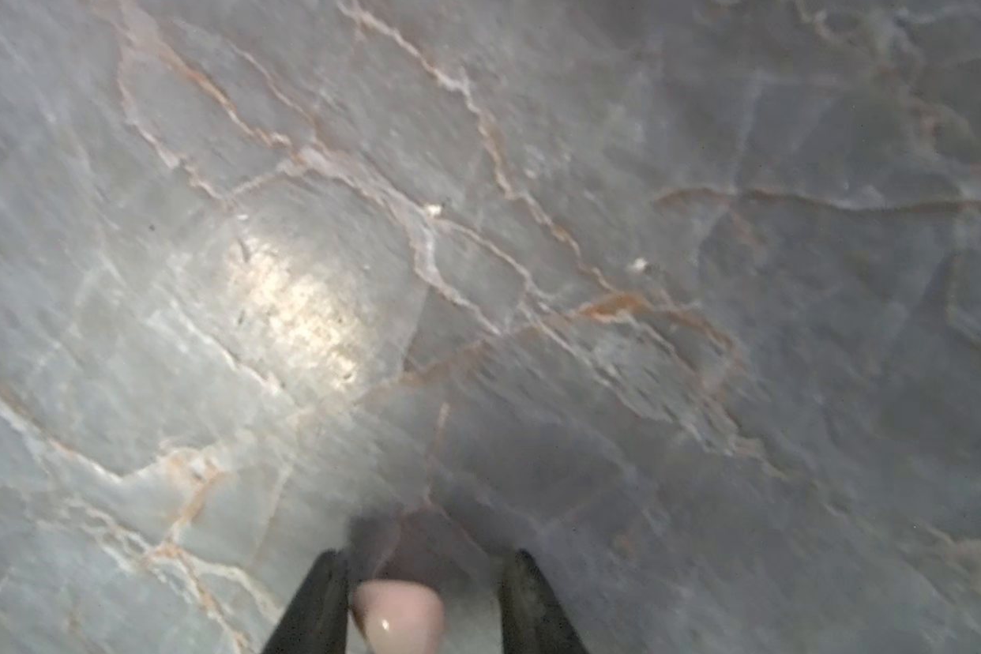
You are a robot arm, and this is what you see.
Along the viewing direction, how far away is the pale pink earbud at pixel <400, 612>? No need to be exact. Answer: Looks like 9 centimetres.
